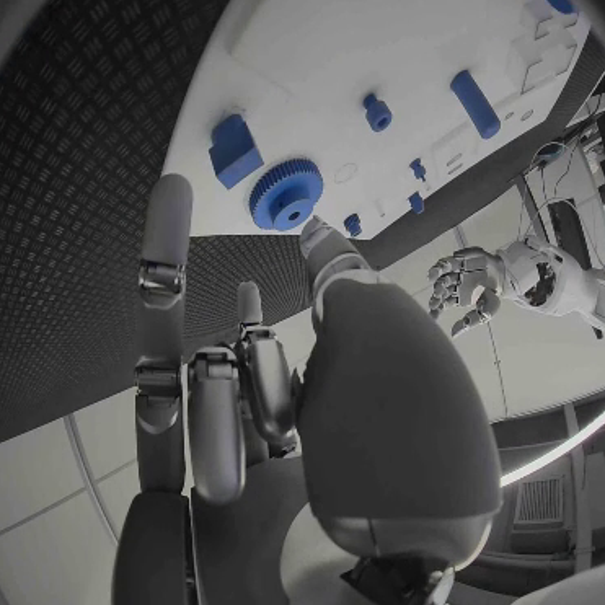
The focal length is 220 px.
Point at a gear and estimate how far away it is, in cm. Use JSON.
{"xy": [284, 194], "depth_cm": 14.3}
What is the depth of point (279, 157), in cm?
12.6
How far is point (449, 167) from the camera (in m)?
0.232
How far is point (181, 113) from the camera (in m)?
0.072
